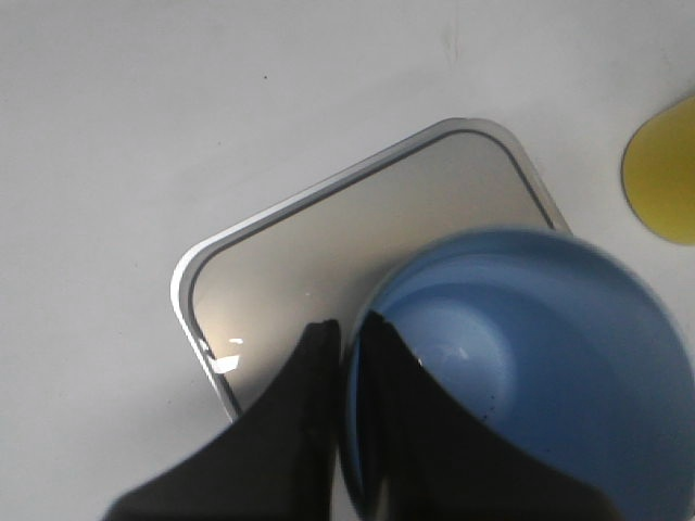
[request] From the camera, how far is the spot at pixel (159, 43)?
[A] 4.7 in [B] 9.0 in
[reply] B
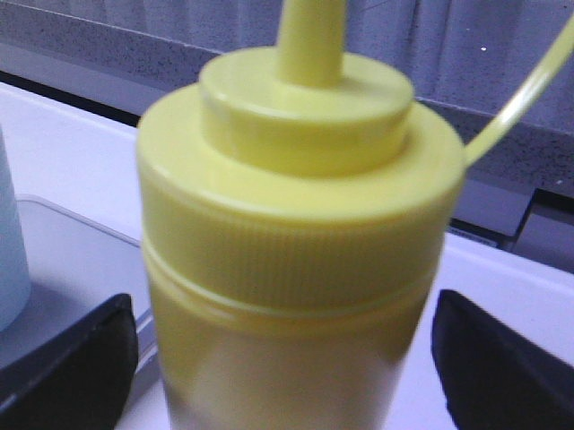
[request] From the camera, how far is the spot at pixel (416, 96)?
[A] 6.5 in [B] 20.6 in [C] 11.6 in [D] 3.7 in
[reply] C
